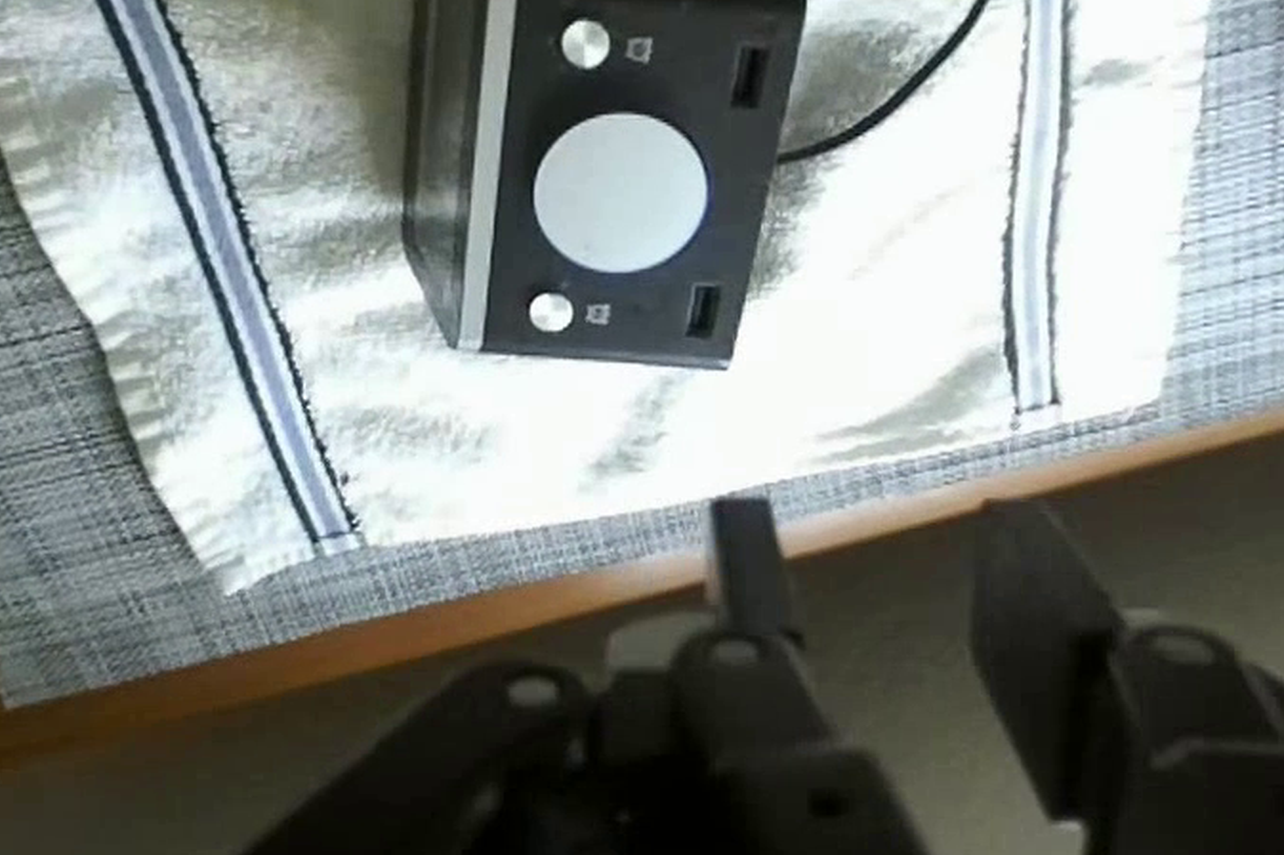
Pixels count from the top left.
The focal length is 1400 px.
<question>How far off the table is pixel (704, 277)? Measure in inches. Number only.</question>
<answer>2.7</answer>
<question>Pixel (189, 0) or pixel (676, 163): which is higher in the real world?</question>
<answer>pixel (676, 163)</answer>
